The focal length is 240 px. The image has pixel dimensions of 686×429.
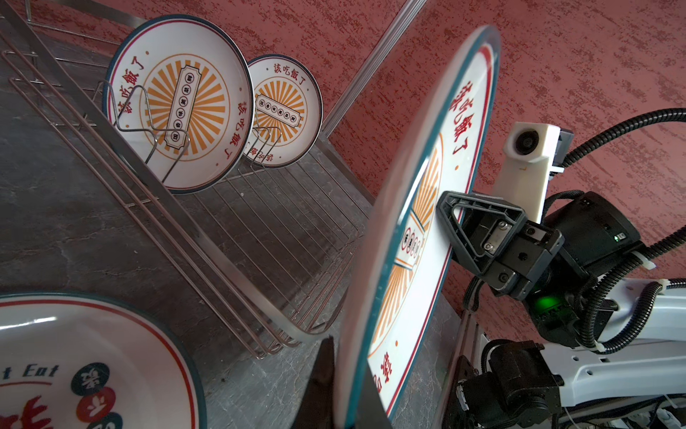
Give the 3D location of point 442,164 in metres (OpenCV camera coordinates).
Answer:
(0.071, -0.031, 0.167)

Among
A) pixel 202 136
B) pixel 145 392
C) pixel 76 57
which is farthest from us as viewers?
pixel 76 57

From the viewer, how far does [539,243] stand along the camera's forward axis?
20.3 centimetres

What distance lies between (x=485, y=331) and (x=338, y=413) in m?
0.800

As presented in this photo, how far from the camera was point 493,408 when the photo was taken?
1.157ft

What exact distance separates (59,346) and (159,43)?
286mm

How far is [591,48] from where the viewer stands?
529mm

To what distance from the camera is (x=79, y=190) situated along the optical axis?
244 mm

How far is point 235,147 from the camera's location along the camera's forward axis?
26.5cm

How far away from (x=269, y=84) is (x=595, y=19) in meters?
0.711

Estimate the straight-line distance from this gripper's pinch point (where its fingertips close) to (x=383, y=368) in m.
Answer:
0.070

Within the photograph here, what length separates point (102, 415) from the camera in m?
0.158

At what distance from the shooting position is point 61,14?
0.351 m

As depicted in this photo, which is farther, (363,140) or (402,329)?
(363,140)

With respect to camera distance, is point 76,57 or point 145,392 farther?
point 76,57

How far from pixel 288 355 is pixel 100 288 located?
0.188 meters

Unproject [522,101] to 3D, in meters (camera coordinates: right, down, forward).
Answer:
(0.455, -0.261, 0.601)

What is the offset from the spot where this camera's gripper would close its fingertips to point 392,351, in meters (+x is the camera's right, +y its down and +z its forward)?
(0.036, 0.036, 0.068)

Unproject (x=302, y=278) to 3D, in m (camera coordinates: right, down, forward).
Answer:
(-0.058, 0.092, 0.365)

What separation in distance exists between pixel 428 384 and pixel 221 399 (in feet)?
1.097

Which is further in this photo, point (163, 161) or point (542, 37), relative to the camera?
point (542, 37)

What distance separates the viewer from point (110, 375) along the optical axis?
0.555ft

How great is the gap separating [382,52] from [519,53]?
14.54 inches

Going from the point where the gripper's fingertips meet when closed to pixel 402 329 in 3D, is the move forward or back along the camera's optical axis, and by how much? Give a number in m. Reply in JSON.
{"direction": "forward", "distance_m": 0.083}

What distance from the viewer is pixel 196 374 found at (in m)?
0.189

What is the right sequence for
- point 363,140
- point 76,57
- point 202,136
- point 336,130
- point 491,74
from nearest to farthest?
point 491,74 < point 202,136 < point 76,57 < point 363,140 < point 336,130

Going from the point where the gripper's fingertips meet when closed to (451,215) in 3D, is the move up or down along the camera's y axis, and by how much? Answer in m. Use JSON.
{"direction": "up", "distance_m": 0.049}
